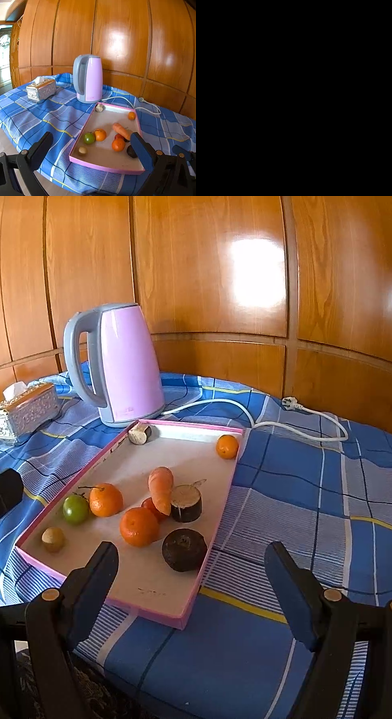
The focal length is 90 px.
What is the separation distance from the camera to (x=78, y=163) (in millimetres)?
176

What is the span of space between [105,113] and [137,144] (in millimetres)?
321

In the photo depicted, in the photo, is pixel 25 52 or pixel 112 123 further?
pixel 25 52

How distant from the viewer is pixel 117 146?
217 mm

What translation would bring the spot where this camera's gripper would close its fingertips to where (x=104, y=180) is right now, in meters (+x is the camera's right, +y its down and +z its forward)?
(0.029, 0.141, 0.020)

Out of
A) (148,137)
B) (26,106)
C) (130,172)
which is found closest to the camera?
(130,172)

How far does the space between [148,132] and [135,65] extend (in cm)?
41.1

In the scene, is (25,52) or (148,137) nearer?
(148,137)

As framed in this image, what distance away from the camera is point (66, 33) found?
0.583 meters

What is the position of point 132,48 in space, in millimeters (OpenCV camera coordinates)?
(225, -322, 504)

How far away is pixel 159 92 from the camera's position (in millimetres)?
542

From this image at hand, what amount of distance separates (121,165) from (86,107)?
0.310 meters

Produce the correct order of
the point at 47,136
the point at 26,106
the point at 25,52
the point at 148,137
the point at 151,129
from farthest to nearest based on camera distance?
the point at 25,52 > the point at 26,106 > the point at 151,129 > the point at 148,137 > the point at 47,136

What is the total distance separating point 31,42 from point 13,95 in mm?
659

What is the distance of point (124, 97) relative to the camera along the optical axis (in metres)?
0.589

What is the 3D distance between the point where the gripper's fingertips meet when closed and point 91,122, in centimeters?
20.8

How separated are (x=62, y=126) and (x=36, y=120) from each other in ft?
0.419

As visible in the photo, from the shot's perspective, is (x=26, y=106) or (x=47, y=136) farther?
(x=26, y=106)

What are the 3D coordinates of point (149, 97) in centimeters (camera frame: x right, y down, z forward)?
(36.3, -1.1, 57.9)

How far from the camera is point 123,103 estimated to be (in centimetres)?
51.0

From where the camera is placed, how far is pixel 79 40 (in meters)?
0.583

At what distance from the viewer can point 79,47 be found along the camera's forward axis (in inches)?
23.96

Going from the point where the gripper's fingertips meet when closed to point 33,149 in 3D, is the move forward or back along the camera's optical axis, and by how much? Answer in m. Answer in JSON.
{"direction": "back", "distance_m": 0.067}

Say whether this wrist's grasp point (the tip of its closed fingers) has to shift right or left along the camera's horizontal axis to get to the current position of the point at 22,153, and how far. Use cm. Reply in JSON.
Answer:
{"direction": "left", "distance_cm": 5.7}

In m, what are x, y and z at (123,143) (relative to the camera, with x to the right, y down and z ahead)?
(0.072, 0.121, 0.224)

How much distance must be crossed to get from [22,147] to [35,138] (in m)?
0.066

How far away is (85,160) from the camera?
19.4cm
